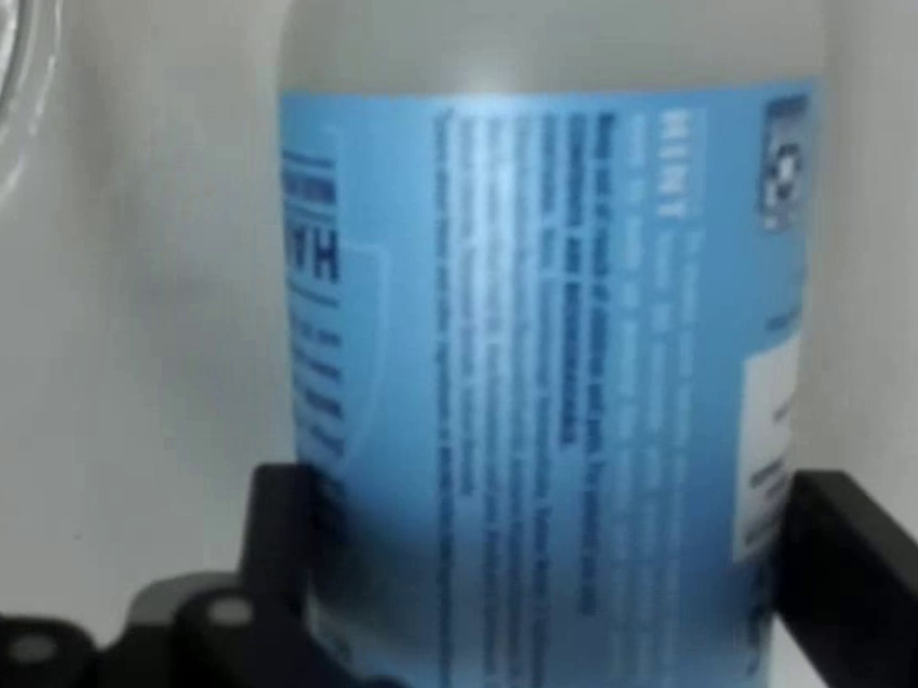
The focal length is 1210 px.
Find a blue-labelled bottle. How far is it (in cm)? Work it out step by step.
Pixel: (540, 414)
Edge pixels: (288, 348), (797, 363)
Apparent size = √((797 - 288)² + (363 - 348)²) = 509 px
True size ≈ 6.3 cm
Depth = focal length × true size / apparent size = 1210 × 6.3 / 509 = 15.0 cm
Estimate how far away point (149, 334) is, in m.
0.199
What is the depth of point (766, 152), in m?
0.134
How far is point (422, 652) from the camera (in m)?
0.152
